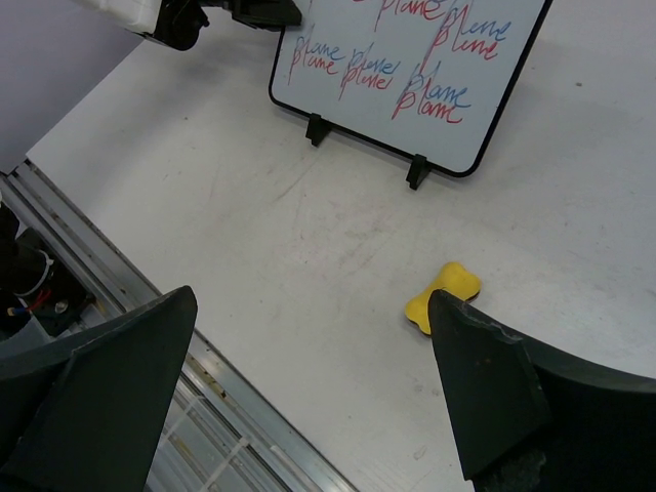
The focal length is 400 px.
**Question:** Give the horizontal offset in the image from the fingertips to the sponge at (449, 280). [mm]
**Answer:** 119 mm to the right

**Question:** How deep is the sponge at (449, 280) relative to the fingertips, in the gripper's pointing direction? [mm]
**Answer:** Around 137 mm

